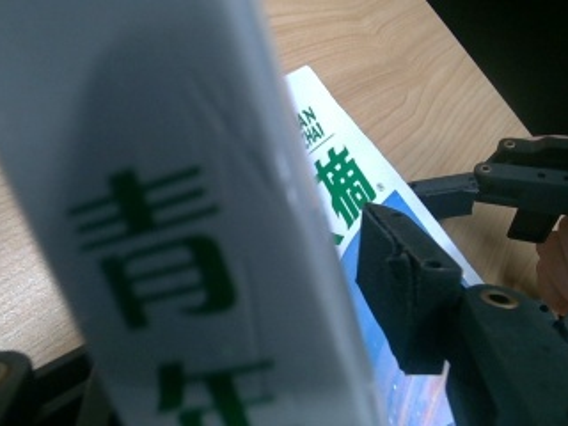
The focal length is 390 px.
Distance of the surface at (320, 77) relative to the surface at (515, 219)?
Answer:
From the surface at (515, 219) to the surface at (320, 77) it is 132 mm.
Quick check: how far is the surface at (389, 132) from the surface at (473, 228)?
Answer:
The distance of the surface at (389, 132) from the surface at (473, 228) is about 82 mm.
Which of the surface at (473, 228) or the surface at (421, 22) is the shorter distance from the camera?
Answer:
Comparing the surface at (473, 228) and the surface at (421, 22), the smaller distance from the camera belongs to the surface at (473, 228).
